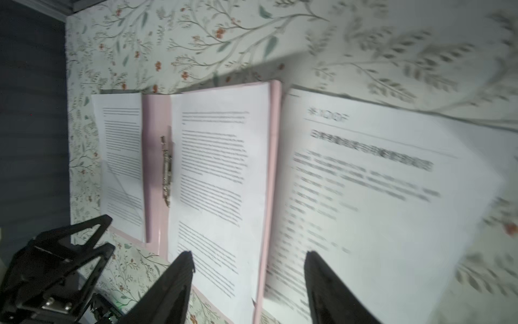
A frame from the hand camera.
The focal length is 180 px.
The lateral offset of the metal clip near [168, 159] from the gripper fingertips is 14.8 centimeters left.
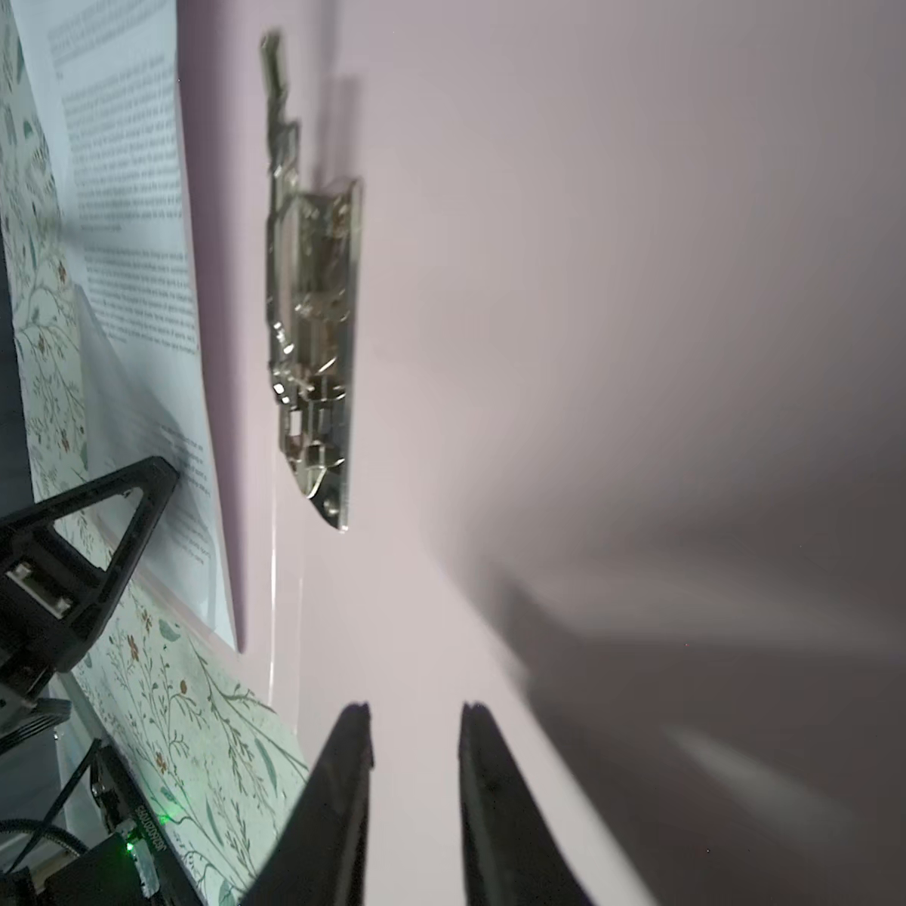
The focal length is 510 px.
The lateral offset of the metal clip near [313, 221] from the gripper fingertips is 2.3 centimeters left.
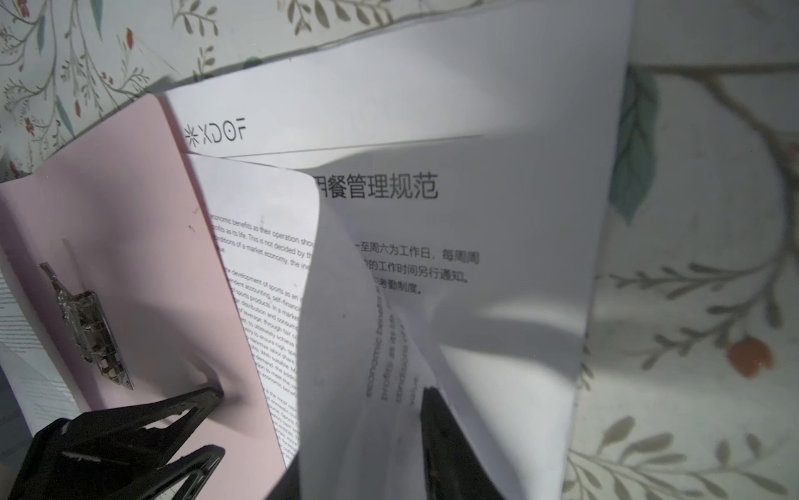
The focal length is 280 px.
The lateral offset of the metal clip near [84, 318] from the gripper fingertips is 27.6 centimeters left.
